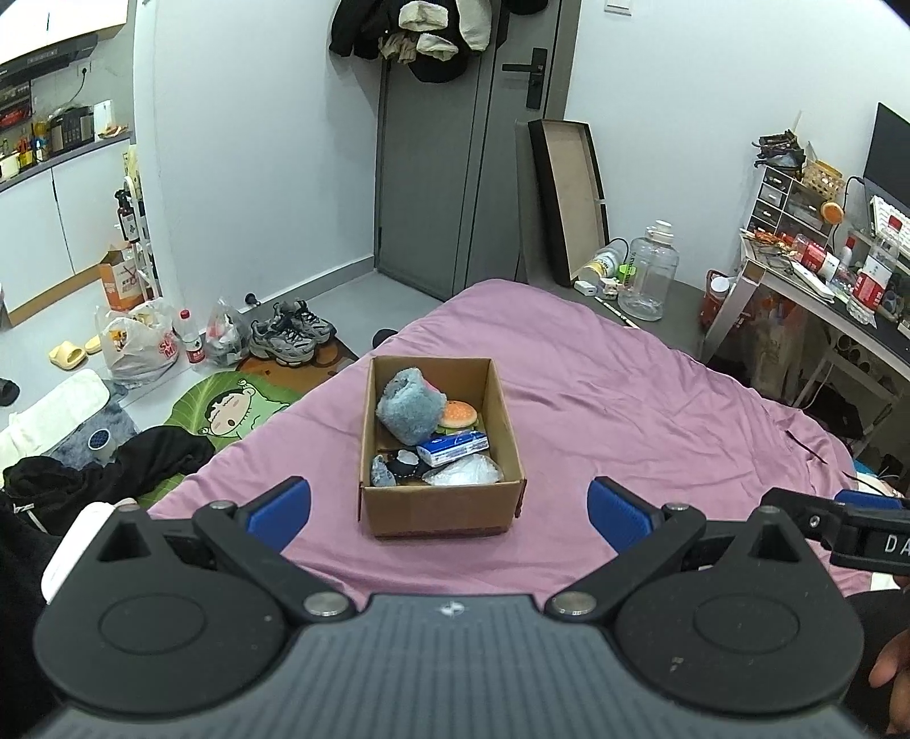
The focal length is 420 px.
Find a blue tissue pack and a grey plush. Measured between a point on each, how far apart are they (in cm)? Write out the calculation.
Blue tissue pack: at (453, 447), depth ≈ 46.0 cm
Grey plush: at (411, 405), depth ≈ 45.9 cm
Gap in the image plane ≈ 6.4 cm
Depth gap = 46.0 − 45.9 = 0.1 cm
Straight-line distance = √(gap in the image plane² + depth gap²) = √(6.4² + 0.1²) = 6.4 cm
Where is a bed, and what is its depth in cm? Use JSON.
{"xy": [626, 410], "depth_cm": 58.9}
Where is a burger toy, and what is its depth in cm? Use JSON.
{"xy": [458, 414], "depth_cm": 51.7}
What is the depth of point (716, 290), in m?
0.796
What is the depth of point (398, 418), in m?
0.459
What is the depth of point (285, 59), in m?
1.007
